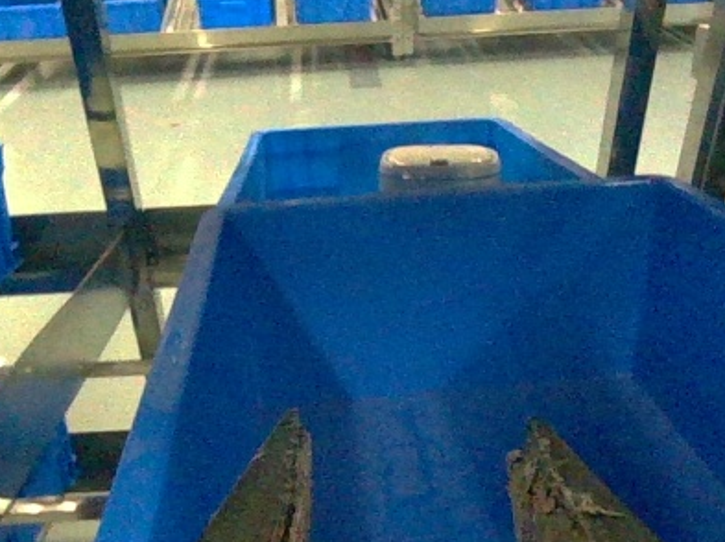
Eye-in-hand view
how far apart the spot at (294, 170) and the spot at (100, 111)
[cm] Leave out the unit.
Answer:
25.2
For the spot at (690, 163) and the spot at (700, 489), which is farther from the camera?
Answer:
spot at (690, 163)
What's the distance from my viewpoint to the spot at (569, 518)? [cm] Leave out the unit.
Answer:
7.9
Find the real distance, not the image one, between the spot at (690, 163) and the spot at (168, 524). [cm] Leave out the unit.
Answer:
84.7
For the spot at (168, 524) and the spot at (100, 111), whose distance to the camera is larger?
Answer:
spot at (100, 111)
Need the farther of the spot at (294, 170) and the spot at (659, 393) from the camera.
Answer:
spot at (294, 170)
